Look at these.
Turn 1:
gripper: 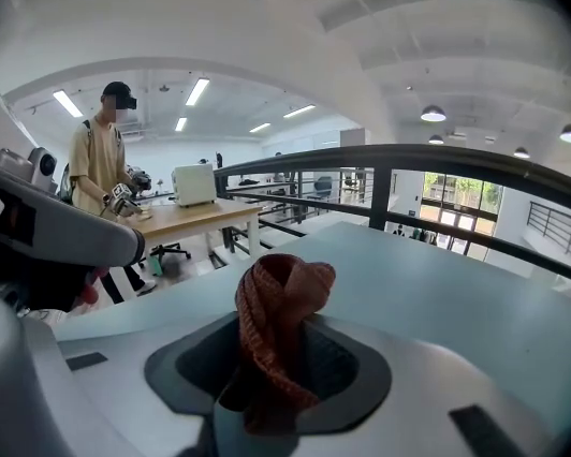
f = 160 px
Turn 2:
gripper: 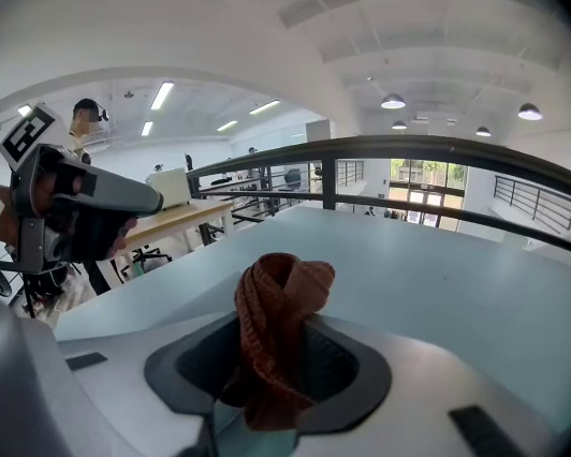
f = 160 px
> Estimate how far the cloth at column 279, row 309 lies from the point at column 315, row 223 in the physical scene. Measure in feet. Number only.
1.3
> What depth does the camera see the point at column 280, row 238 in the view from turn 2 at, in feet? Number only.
1.3
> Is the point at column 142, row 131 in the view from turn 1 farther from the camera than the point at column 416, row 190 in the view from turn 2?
nope
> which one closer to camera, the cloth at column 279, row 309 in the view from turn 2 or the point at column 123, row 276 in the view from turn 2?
cloth at column 279, row 309 in the view from turn 2
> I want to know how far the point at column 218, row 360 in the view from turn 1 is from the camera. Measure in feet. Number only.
0.2
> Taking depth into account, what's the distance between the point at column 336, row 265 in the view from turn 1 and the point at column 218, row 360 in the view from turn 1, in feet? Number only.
0.8
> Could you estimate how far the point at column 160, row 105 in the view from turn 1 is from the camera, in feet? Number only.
9.9
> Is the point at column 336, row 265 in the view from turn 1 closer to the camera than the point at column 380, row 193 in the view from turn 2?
yep
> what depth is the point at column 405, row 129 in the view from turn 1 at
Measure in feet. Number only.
14.5
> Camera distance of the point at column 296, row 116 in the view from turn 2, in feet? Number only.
14.8
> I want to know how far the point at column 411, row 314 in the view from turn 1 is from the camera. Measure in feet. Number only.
0.6
